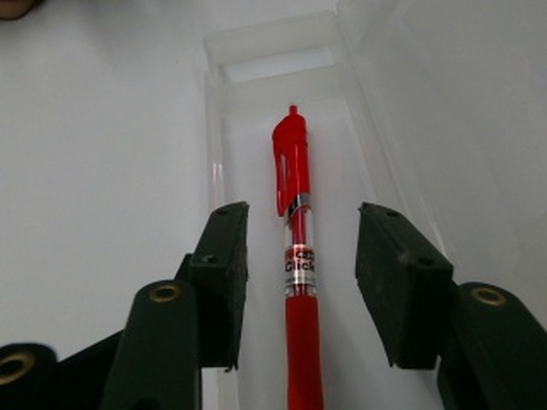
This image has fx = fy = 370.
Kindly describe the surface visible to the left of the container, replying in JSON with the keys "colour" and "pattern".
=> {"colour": "white", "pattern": "plain"}
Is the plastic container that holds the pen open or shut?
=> The plastic container is open.
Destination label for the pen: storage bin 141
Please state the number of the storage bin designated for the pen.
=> The pen is designated for storage bin 141.
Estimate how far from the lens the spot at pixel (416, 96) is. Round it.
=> Around 19 centimetres.
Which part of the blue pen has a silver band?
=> The pen is red, not blue.
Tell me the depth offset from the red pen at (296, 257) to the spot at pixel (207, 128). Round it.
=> Around 5 centimetres.
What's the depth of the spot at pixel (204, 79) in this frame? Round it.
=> Around 21 centimetres.
